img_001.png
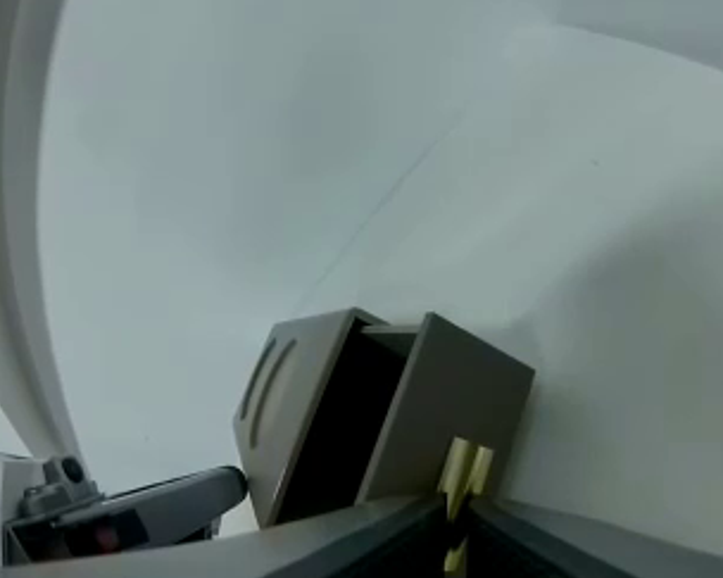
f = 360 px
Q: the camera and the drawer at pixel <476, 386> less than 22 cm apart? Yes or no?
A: Yes.
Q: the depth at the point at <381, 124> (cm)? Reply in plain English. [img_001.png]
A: 46.4 cm.
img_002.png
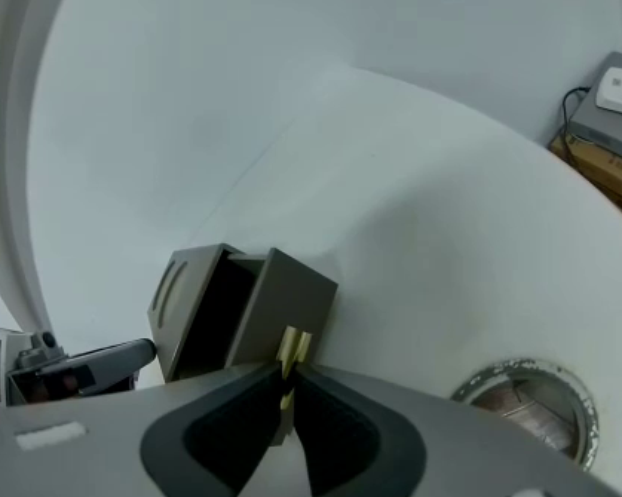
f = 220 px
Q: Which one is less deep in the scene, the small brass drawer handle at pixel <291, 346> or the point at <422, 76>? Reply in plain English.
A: I'd say the small brass drawer handle at pixel <291, 346>.
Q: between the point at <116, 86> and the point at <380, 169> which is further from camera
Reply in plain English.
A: The point at <116, 86> is deeper.
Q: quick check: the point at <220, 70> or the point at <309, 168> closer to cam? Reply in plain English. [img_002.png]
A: Should be the point at <309, 168>.
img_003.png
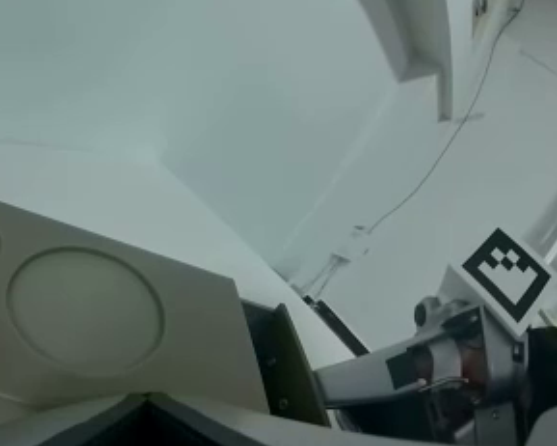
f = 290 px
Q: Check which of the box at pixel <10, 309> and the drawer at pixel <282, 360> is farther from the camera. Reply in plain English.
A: The drawer is further away.
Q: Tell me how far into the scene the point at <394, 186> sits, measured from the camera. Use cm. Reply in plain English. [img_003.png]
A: Somewhere near 174.6 cm.
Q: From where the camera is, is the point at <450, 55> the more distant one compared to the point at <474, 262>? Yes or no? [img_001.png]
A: Yes.
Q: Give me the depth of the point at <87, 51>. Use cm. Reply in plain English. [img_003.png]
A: Around 31.8 cm.
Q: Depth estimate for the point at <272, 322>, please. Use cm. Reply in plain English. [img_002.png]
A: That's 11.1 cm.
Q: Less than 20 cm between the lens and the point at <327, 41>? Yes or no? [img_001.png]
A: No.
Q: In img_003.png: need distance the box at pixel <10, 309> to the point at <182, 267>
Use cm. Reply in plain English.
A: Just about 11.3 cm.
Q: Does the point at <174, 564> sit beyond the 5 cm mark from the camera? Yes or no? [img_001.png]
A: Yes.
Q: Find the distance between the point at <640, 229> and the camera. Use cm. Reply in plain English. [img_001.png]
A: Looks like 13.0 cm.
